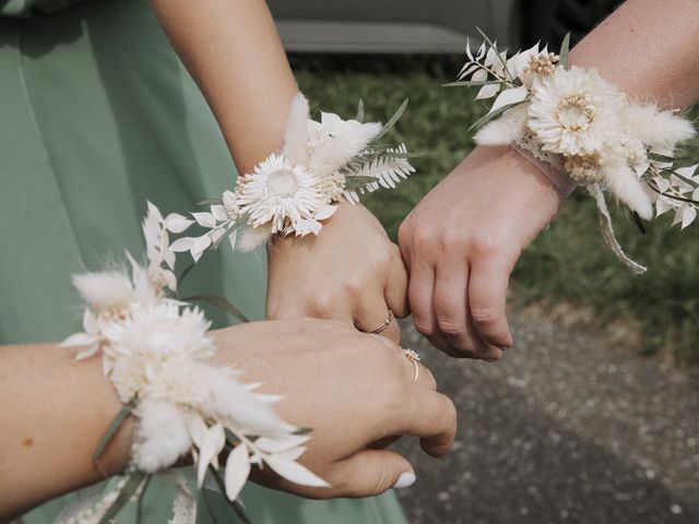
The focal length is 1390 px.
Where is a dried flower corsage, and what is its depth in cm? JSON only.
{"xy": [174, 383], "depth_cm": 64.0}
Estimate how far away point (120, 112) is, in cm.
90.2
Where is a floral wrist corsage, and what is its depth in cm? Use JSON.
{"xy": [301, 180], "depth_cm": 79.4}
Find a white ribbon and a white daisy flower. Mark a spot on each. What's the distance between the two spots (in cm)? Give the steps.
White ribbon: at (611, 230), depth ≈ 80.1 cm
White daisy flower: at (153, 344), depth ≈ 64.5 cm
Offset in the image plane ≈ 24.8 cm
Depth offset = 80.1 - 64.5 = 15.6 cm
Distance = sqrt(offset in the image plane^2 + depth offset^2) = sqrt(24.8^2 + 15.6^2) = 29.3 cm
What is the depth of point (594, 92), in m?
0.771
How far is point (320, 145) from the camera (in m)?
0.801
